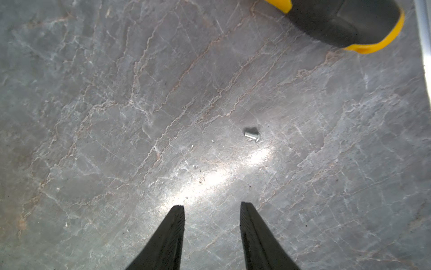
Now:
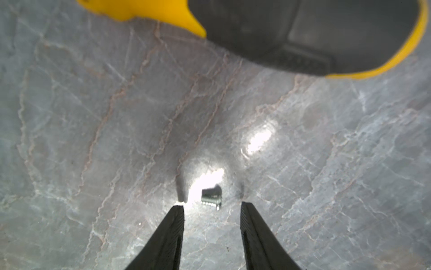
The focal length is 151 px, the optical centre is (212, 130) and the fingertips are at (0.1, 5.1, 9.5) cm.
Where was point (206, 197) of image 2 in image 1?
[248, 133]
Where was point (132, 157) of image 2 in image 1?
[207, 89]
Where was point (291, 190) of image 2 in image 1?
[308, 142]
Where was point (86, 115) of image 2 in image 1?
[190, 50]
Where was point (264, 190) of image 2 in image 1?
[289, 137]
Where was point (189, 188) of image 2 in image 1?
[237, 123]
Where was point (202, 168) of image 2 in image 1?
[251, 108]
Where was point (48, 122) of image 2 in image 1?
[163, 50]
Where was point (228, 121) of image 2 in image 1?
[278, 76]
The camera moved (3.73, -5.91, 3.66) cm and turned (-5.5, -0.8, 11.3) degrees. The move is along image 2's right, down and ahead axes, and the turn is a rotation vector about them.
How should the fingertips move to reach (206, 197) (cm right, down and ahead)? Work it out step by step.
Same point in image 1: (248, 133)
Lens distortion: small
Corrected for the turn = (248, 133) rotated by (5.5, 0.8, -11.3) degrees = (249, 111)
Parallax in y = 111 - 197 = -86 px
Pixels from centre = 111 - 130 = -19 px
Depth = (focal length * move down - pixels from centre * move ahead) / parallax = (151 * (-5.91) - (-19) * 3.66) / (-86) = (-892.41 - (-69.54)) / (-86) = -822.87 / (-86) = 9.6 cm
Right of the camera ~ -0.4 cm
Down from the camera ~ 3.9 cm
Offset = (right, down, depth) - fingertips = (-0.4, 3.9, 9.6) - (0.1, 5.1, 9.5) = (-0.5, -1.2, 0.1) cm
Between the fingers? maybe
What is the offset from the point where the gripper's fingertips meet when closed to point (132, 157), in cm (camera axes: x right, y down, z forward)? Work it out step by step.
Same point in image 1: (207, 89)
Lens distortion: small
Corrected for the turn = (207, 89) rotated by (5.5, 0.8, -11.3) degrees = (199, 75)
Parallax in y = 75 - 157 = -82 px
Pixels from centre = 75 - 130 = -55 px
Depth = (focal length * move down - pixels from centre * move ahead) / parallax = (151 * (-5.91) - (-55) * 3.66) / (-82) = (-892.41 - (-201.3)) / (-82) = -691.11 / (-82) = 8.4 cm
Right of the camera = (x - centre x) * depth / focal length = (132 - 212) * 8.4 / 151 = -4.5 cm
Down from the camera = (y - centre y) * depth / focal length = (157 - 130) * 8.4 / 151 = 1.5 cm
Offset = (right, down, depth) - fingertips = (-4.5, 1.5, 8.4) - (0.1, 5.1, 9.5) = (-4.6, -3.6, -1.1) cm
Between the fingers? no
